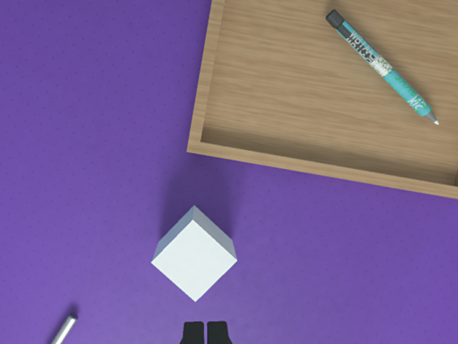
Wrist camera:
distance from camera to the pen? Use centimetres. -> 22.5
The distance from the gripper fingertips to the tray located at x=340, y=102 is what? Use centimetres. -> 17.8
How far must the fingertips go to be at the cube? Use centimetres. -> 8.9
